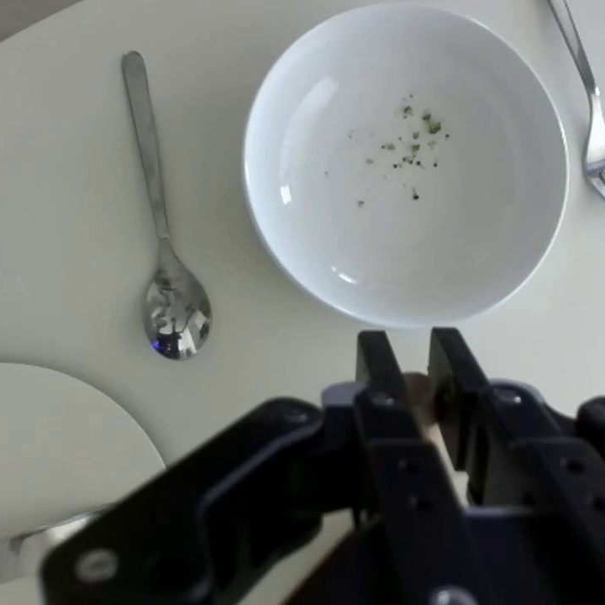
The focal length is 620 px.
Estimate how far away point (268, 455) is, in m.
0.11
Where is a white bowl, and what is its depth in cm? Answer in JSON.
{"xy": [408, 240], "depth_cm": 37.7}
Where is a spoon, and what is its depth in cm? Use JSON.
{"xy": [176, 318], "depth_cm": 34.5}
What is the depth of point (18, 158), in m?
0.36
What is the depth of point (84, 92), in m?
0.37
